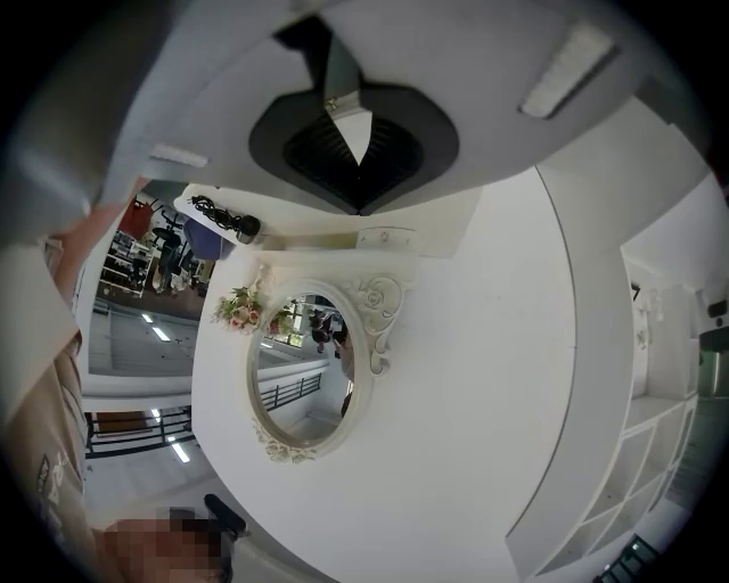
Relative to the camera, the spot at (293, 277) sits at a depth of 652 mm.
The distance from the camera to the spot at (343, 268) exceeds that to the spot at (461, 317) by 89 mm.
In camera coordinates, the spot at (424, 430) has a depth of 437 mm.
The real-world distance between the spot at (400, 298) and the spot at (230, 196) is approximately 602 mm.
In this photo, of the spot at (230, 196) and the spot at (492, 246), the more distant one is the spot at (492, 246).
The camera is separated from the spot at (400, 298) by 522 mm.
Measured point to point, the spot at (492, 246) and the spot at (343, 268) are 546 mm apart.
